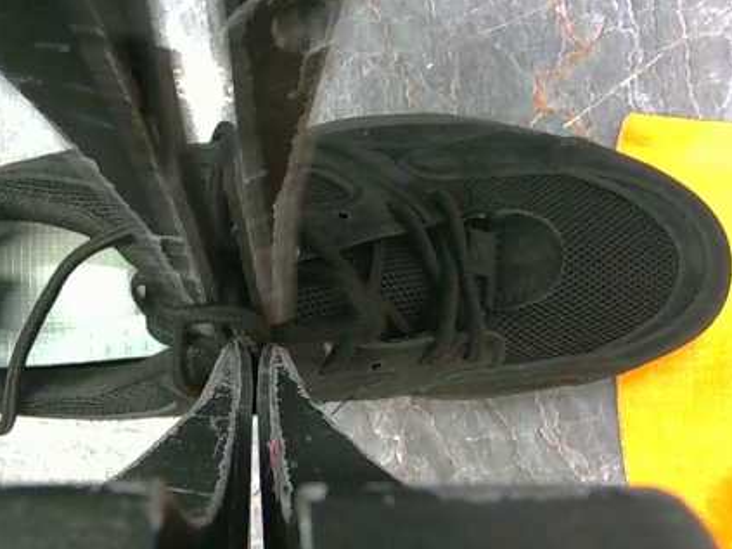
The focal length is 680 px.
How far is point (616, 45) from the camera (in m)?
0.259
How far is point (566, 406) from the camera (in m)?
0.262
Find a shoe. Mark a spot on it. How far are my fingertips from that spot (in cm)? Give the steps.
Where the fingertips would meet: pixel (258, 370), depth ≈ 14.9 cm
Shoe: pixel (483, 257), depth ≈ 19.3 cm
Ahead = object depth - fingertip depth = 19.3 - 14.9 = 4.4 cm
Right of the fingertips ≈ 6.4 cm
Down from the fingertips ≈ -2.6 cm
Straight-line distance = sqrt(ahead^2 + right^2 + down^2) = sqrt(4.4^2 + 6.4^2 + (-2.6)^2) = 8.2 cm
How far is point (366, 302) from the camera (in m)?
0.175
